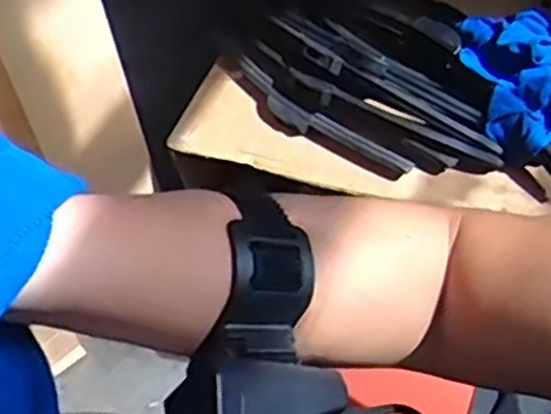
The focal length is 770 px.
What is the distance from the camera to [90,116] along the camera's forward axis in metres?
0.868

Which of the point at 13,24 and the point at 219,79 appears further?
the point at 219,79

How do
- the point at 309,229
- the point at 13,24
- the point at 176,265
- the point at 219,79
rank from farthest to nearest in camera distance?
1. the point at 219,79
2. the point at 13,24
3. the point at 309,229
4. the point at 176,265

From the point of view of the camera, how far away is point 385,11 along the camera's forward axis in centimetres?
101.4

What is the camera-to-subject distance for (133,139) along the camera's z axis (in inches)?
37.04

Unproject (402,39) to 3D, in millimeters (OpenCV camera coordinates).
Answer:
(158, -209, 951)

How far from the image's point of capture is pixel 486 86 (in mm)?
879

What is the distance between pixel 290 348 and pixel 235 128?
2.181ft

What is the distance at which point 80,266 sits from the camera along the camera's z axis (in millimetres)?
264

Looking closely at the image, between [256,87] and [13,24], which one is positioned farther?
[256,87]

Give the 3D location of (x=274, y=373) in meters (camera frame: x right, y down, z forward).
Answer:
(0.000, 0.064, 0.300)

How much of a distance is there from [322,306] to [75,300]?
10.1 cm

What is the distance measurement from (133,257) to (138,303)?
0.054 ft

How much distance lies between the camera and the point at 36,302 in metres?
0.260

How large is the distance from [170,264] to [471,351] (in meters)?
0.147

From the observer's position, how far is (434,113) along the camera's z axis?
0.881m

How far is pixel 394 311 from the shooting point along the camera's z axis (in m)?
0.330

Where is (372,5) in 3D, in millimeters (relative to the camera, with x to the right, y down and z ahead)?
(129, -269, 1019)

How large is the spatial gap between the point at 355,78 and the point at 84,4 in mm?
319

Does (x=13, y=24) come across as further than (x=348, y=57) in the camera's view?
No

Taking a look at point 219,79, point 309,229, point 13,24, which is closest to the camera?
point 309,229

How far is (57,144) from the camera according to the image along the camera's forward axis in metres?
0.837

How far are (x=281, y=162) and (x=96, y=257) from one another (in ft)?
2.174
